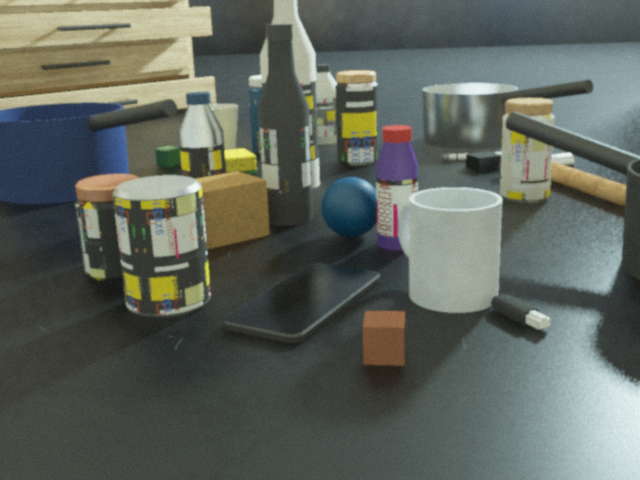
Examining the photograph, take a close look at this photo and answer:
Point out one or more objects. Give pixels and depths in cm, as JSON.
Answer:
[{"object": "can", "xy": [162, 245], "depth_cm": 61.7}, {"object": "ball", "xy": [350, 207], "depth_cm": 80.4}]

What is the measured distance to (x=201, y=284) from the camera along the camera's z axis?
649mm

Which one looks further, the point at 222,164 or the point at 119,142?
the point at 119,142

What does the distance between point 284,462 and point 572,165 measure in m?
0.815

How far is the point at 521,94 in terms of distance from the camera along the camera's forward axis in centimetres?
125.5

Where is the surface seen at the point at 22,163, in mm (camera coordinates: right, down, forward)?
(-407, -105, 1021)

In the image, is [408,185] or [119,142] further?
[119,142]

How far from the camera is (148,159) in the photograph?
1.318m

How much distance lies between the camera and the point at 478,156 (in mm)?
1139

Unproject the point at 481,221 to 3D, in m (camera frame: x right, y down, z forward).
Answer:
(0.132, -0.015, 0.609)

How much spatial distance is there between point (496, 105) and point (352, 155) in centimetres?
28.6

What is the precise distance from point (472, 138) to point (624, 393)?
2.821 feet

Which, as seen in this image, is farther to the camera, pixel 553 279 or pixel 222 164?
pixel 222 164

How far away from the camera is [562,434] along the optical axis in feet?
1.477

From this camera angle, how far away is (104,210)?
2.308 ft

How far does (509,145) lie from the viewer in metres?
0.941

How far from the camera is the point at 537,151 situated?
92.8 cm

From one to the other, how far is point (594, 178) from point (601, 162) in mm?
206
